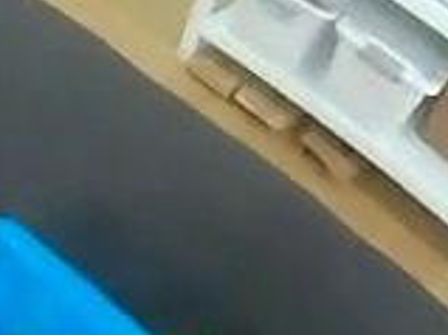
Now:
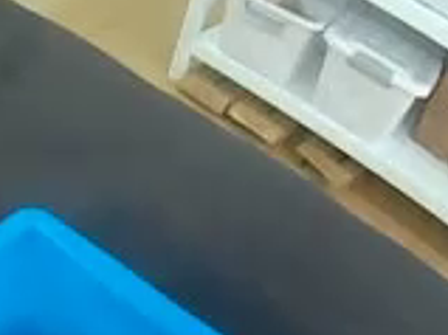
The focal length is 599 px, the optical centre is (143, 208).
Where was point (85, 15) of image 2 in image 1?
out of view
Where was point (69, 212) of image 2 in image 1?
[43, 218]
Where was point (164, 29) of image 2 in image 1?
[174, 8]
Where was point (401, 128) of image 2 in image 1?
[408, 124]
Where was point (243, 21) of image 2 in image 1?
[254, 5]
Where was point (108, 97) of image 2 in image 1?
[100, 88]
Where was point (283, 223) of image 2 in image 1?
[272, 234]
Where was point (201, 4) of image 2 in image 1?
out of view
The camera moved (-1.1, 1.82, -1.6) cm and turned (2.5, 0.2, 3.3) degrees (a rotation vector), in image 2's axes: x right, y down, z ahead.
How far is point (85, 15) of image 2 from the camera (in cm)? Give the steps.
Match in image 1: out of view, so can't triangulate
Depth by eye ≈ 190.1 cm
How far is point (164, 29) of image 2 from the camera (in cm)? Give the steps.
Match in image 1: (174, 8)
Lens distortion: too large to triangulate
Depth by eye ≈ 194.0 cm
